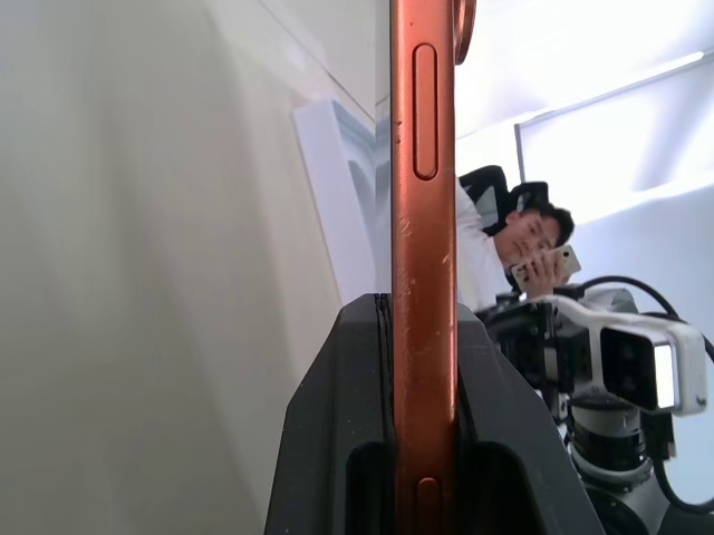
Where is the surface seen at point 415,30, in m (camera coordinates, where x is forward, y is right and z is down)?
(0.065, 0.008, -0.036)

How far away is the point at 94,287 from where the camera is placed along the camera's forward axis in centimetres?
9.4

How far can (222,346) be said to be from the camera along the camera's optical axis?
12.9 cm

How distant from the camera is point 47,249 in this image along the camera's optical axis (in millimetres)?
87

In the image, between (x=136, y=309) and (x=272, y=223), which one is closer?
(x=136, y=309)

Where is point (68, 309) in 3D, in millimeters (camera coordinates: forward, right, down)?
(88, -59, 8)

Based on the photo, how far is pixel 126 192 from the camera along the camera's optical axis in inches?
4.33

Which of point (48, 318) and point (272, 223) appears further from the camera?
point (272, 223)

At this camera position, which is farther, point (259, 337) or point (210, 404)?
point (259, 337)

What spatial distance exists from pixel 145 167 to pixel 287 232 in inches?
3.06

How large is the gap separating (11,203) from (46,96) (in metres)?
0.03

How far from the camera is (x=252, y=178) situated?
0.18m

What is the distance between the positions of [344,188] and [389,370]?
0.17 metres

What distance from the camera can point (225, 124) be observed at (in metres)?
0.17

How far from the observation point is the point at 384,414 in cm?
6.3

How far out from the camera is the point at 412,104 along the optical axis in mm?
65

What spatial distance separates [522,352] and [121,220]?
9.62 inches
